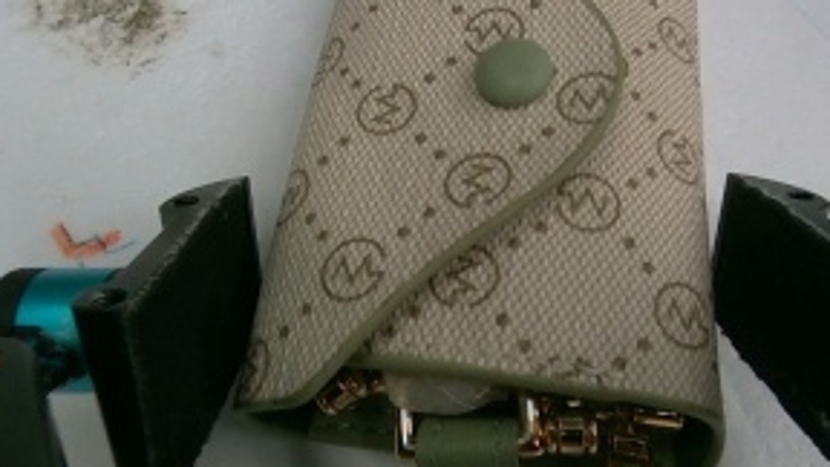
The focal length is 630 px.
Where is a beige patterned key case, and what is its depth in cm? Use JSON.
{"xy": [488, 258], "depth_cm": 7.2}
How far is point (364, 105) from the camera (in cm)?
8.5
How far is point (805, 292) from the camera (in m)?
0.073
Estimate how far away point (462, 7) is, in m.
0.088
